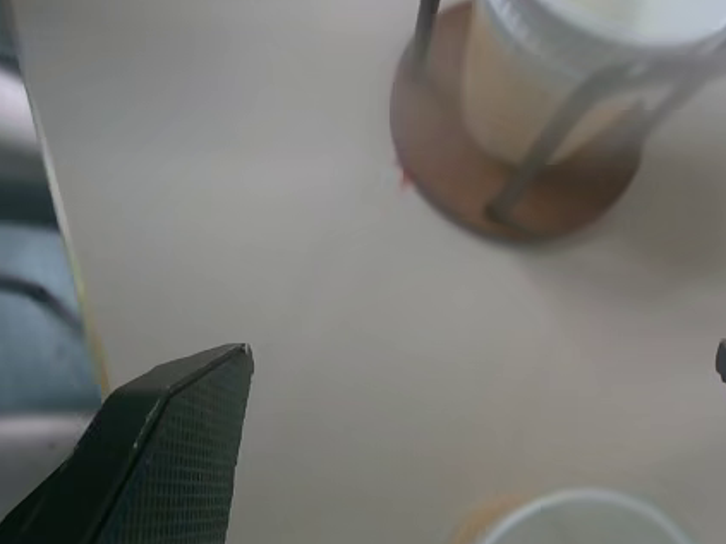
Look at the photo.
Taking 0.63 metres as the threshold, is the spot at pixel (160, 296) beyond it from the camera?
no

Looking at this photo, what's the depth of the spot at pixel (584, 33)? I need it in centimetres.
16.9 centimetres or so.

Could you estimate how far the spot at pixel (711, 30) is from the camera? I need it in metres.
0.169 metres.

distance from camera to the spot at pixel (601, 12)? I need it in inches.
Approximately 6.8 inches.

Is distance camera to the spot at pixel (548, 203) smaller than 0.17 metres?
no

